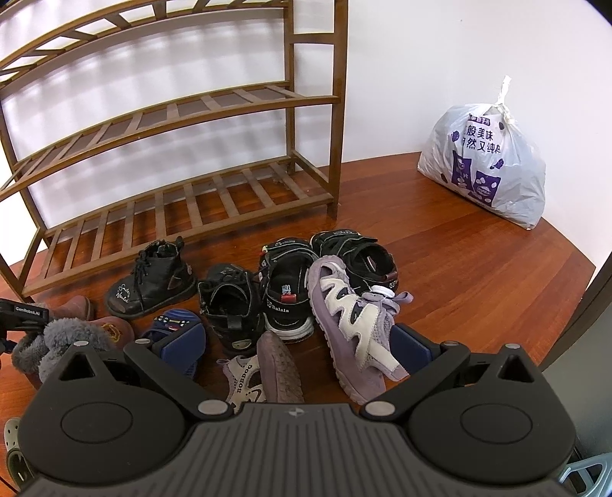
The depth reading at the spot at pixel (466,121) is 0.493 m.
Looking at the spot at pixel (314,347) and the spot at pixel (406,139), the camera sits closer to the spot at pixel (314,347).
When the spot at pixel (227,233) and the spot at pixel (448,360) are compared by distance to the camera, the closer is the spot at pixel (448,360).
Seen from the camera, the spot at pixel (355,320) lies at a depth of 0.289 m.
